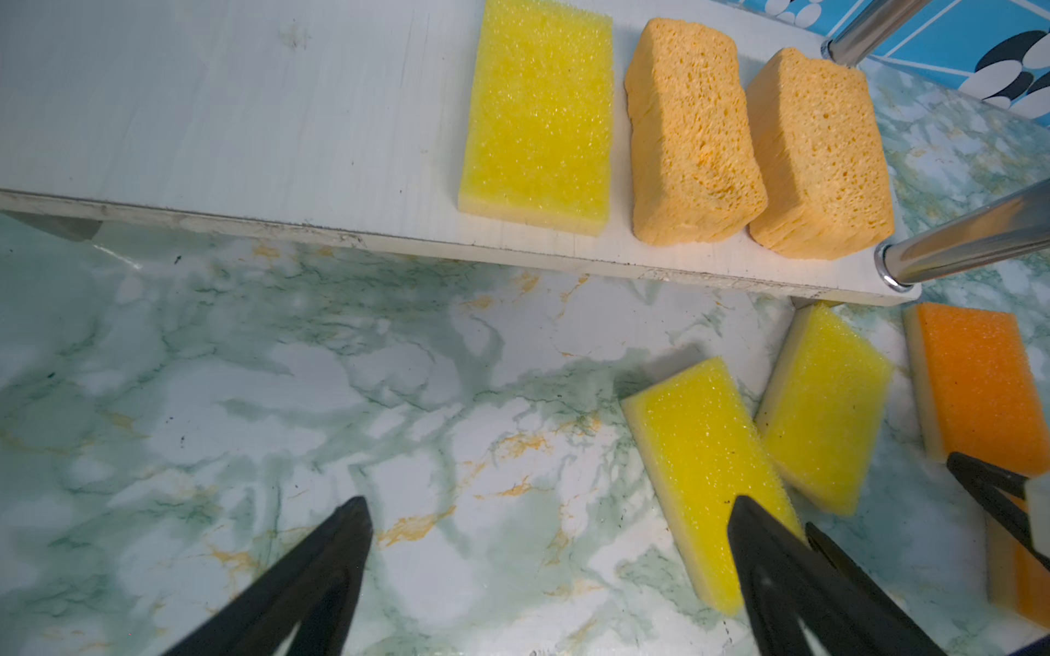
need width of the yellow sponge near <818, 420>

79 mm.

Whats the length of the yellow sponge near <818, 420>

117 mm.

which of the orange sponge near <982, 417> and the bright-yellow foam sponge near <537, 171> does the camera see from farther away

The orange sponge.

